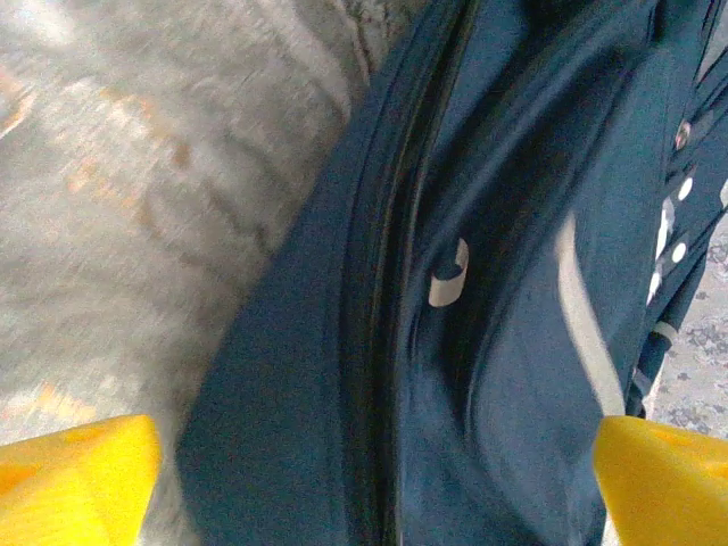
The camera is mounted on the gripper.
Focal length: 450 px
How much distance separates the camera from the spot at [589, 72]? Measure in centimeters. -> Looking through the camera, the spot at [589, 72] is about 13.5 cm away.
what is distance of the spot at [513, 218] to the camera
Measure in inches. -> From where the picture was taken, the spot at [513, 218] is about 4.8 in away.
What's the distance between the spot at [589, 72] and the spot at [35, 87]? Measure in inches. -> The spot at [589, 72] and the spot at [35, 87] sit about 5.8 in from each other.
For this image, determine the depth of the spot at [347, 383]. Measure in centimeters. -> Measured from the camera, the spot at [347, 383] is 10.8 cm away.
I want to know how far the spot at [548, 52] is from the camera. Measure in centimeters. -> The camera is separated from the spot at [548, 52] by 13.1 cm.
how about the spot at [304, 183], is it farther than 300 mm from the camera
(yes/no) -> No
